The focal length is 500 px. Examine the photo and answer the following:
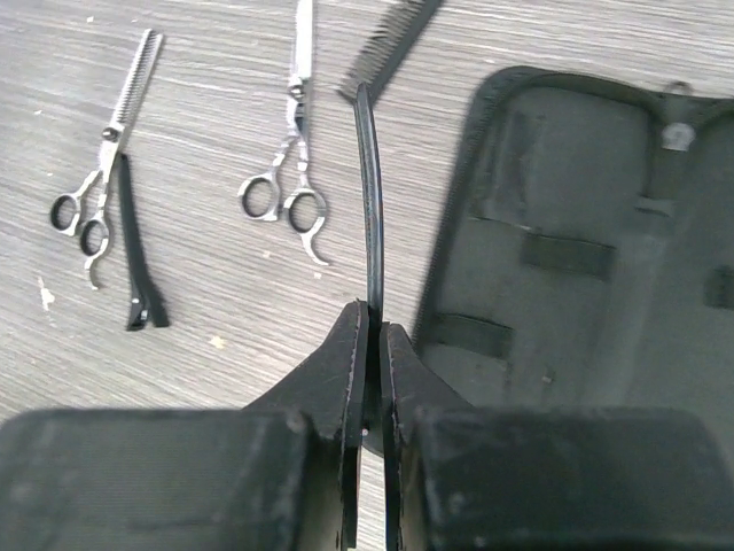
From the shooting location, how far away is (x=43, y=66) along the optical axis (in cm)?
34.9

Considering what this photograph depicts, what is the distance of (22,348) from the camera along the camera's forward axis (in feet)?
1.132

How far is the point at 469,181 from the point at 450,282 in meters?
0.051

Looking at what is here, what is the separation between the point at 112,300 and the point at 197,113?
0.131 meters

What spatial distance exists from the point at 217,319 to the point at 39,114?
0.199 metres

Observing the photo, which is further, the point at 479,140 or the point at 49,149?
the point at 49,149

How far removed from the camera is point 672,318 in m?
0.216

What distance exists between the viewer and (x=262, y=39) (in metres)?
0.299

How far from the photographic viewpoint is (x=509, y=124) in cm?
23.8

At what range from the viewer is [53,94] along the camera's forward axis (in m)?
0.345

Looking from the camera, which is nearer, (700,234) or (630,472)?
(630,472)

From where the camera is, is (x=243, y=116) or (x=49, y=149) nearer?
(x=243, y=116)

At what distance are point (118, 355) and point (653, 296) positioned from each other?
12.16 inches

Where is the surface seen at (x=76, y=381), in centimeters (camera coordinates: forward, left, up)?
(33.0, 19.0, -6.9)

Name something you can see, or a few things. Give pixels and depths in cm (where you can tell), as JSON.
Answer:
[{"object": "thin black hair clip", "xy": [367, 195]}, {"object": "open black pouch", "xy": [689, 230], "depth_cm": 21.6}]

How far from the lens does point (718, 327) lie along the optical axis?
0.205 m

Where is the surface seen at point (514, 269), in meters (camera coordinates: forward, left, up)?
(0.241, -0.073, 0.003)

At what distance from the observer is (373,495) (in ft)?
0.876
